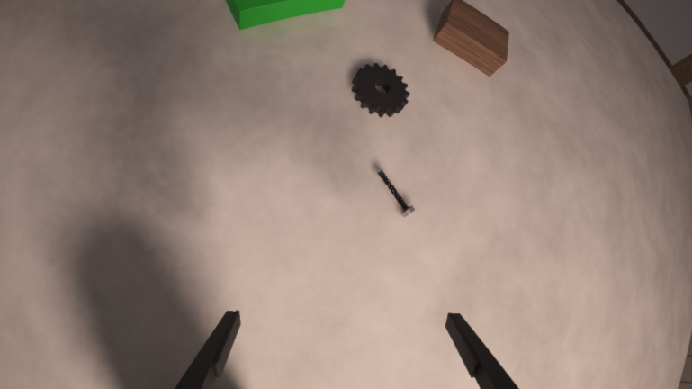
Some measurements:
The side offset from the fingertips to the block at [280, 3] works out to 4 centimetres to the left.
The separation between the fingertips and the bolt measures 11 centimetres.
Lining up the fingers on the block at [472, 36] means moving them 12 centimetres to the right and 16 centimetres up.
The approach depth from the fingertips to the block at [472, 36] is about 16 centimetres.
The horizontal offset in the image from the tool tip to the gear is 3 centimetres to the right.
